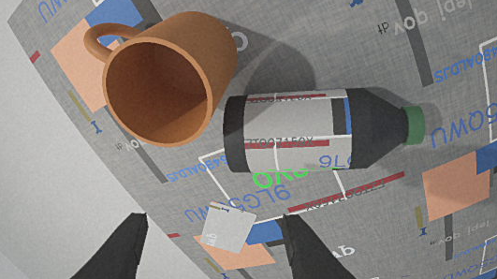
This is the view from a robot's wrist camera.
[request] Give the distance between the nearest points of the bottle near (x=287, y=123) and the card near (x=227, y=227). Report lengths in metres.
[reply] 0.09
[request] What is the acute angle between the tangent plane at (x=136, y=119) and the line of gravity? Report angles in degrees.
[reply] 0
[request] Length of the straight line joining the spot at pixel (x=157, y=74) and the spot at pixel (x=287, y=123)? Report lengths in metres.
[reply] 0.12
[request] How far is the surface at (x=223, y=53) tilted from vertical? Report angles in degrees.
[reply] 0
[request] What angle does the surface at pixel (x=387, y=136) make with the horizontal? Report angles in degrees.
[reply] 34
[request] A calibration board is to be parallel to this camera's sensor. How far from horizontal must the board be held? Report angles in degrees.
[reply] 35
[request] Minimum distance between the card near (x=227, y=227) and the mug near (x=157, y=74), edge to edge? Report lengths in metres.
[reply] 0.13
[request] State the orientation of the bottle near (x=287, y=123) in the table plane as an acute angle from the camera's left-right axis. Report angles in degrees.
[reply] 8
